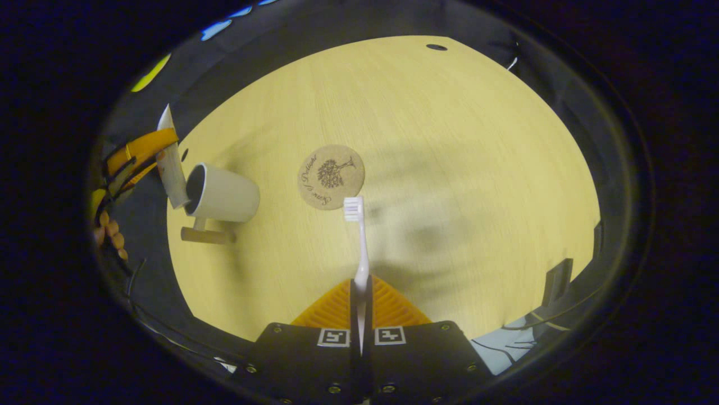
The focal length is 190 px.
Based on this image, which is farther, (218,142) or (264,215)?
(218,142)

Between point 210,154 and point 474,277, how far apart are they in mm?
587

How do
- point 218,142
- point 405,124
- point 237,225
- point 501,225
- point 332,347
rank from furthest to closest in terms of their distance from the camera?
point 218,142, point 237,225, point 405,124, point 501,225, point 332,347

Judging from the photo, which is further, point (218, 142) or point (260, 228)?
point (218, 142)

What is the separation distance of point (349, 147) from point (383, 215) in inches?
4.47

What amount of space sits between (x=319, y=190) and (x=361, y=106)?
16.5 cm

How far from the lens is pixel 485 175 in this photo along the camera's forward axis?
19.1cm

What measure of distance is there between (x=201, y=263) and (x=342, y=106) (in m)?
0.443

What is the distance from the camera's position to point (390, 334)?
0.068 meters

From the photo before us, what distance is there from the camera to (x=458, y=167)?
7.91 inches

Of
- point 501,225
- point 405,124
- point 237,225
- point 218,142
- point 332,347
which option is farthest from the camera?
point 218,142

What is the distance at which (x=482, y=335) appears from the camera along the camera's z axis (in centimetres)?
16.3

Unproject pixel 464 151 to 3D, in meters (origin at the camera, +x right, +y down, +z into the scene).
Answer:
(0.148, -0.104, 0.200)

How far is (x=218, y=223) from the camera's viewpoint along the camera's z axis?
0.909 feet

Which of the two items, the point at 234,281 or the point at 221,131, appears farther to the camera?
the point at 221,131

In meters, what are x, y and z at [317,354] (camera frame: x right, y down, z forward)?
(-0.015, 0.063, 0.055)

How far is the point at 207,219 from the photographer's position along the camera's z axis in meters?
0.288

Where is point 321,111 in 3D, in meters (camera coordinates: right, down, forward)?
(-0.054, -0.203, 0.253)

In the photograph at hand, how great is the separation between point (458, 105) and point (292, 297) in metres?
0.406

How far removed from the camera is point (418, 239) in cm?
20.4

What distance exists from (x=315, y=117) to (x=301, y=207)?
169 millimetres

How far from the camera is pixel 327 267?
0.222 meters

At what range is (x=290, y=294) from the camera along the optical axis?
229 mm
